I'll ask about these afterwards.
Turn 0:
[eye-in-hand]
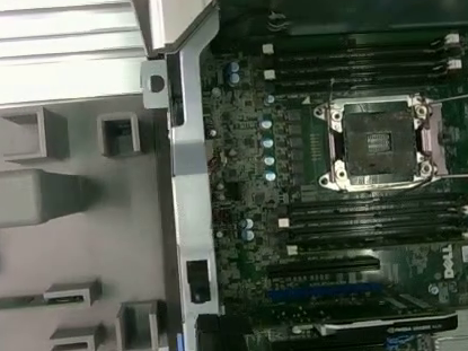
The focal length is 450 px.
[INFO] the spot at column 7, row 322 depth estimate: 351 millimetres
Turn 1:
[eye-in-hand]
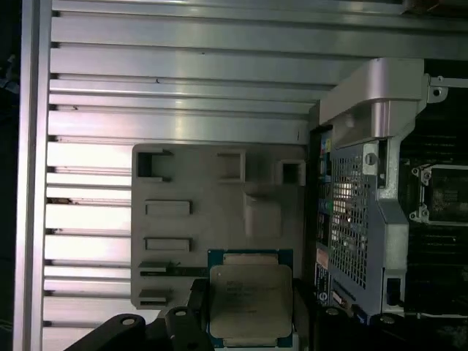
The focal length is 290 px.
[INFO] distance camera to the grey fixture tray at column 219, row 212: 366 millimetres
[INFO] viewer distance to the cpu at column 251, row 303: 149 millimetres
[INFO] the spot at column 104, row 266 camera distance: 371 millimetres
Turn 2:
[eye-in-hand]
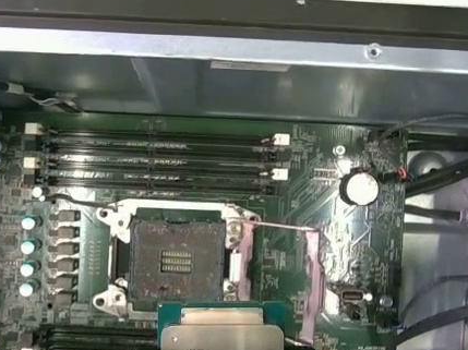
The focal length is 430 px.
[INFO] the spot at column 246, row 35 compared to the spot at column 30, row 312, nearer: the spot at column 246, row 35
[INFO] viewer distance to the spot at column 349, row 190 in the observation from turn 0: 371 millimetres
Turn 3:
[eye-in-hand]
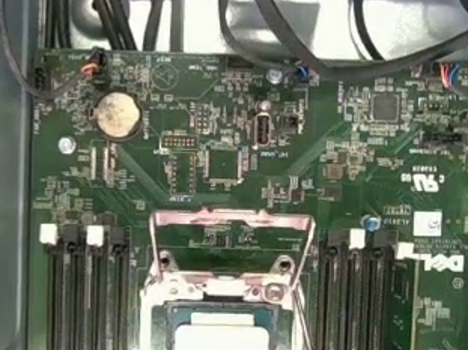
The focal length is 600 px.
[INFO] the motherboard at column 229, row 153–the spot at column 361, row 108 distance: 65 millimetres
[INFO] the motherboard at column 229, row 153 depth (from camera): 280 millimetres
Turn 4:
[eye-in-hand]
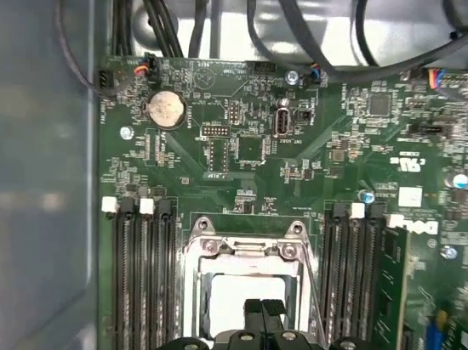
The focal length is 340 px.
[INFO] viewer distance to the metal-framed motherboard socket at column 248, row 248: 197 millimetres
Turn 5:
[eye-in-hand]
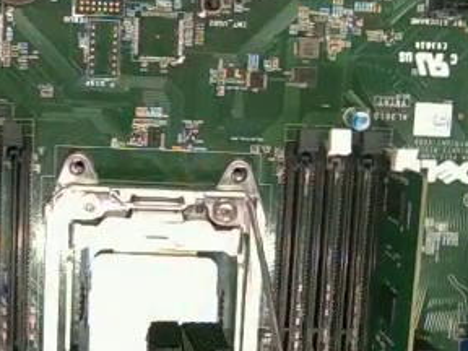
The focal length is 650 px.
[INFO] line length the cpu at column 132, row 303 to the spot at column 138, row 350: 18 millimetres
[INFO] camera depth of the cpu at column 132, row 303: 224 millimetres
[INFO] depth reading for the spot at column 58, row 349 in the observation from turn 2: 257 millimetres
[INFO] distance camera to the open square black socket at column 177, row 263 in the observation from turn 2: 267 millimetres
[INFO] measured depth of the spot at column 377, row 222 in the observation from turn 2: 283 millimetres
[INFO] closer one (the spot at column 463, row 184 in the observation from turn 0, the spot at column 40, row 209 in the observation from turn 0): the spot at column 40, row 209 in the observation from turn 0
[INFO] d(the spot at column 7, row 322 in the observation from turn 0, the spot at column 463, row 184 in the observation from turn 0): 391 millimetres
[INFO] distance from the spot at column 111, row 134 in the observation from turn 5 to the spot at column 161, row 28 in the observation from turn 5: 40 millimetres
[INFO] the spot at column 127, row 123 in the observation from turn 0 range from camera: 338 millimetres
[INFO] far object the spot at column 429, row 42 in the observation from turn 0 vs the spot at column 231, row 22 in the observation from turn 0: the spot at column 429, row 42 in the observation from turn 0
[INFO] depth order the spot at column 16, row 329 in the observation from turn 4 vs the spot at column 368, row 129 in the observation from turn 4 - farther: the spot at column 368, row 129 in the observation from turn 4
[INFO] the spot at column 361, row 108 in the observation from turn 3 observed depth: 284 millimetres
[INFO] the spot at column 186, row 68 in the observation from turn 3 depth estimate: 281 millimetres
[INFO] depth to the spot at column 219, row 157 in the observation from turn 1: 364 millimetres
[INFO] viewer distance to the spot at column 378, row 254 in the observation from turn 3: 270 millimetres
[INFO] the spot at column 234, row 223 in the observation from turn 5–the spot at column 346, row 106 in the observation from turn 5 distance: 56 millimetres
